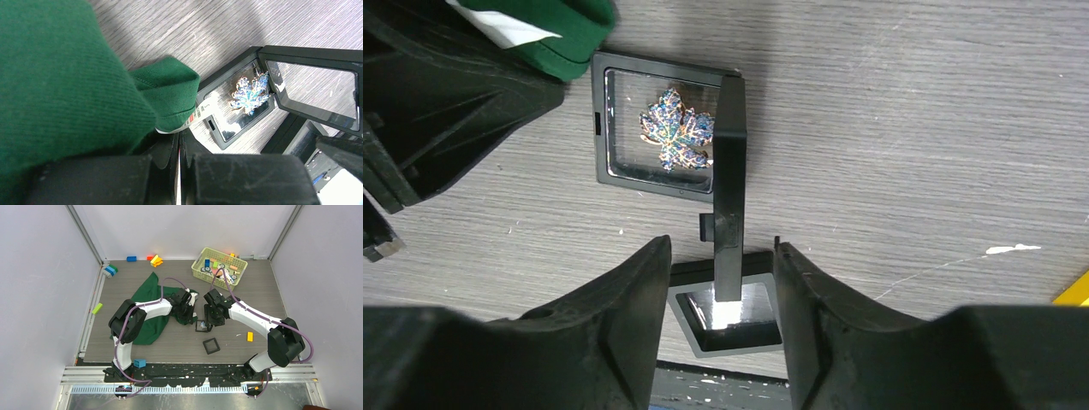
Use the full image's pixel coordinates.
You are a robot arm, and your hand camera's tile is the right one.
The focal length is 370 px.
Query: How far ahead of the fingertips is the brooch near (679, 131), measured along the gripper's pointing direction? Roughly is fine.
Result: approx. 6 centimetres
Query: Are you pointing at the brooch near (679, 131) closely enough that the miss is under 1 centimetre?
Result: no
